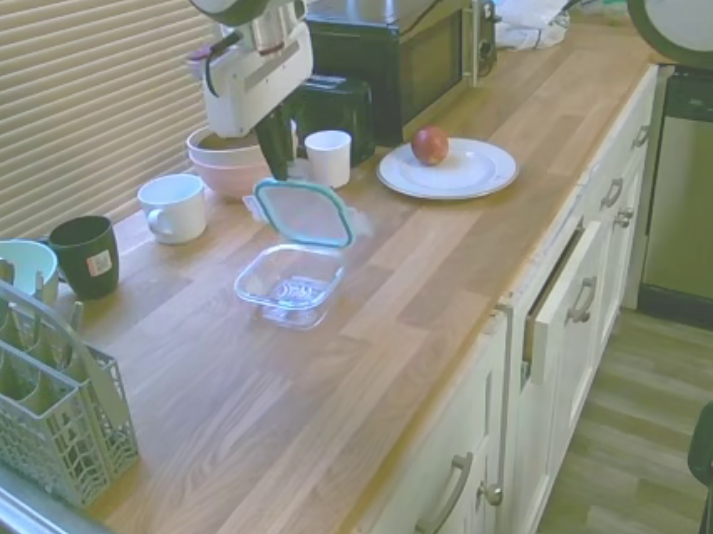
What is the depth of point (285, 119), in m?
0.80
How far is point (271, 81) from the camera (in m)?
0.75
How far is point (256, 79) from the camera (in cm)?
72.6
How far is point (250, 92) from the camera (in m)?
0.71
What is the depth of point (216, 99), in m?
0.68
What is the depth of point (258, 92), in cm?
72.6
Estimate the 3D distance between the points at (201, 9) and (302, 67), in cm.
24.3
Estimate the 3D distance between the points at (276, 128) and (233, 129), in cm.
9.5
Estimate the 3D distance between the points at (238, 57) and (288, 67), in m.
0.10
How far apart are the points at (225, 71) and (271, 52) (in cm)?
7.5
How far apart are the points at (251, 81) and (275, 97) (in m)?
0.05
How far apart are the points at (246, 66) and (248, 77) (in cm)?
1.5
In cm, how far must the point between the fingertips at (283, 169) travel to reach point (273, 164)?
1.7
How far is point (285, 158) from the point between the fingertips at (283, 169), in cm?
2.5
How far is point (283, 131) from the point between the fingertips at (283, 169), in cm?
5.4
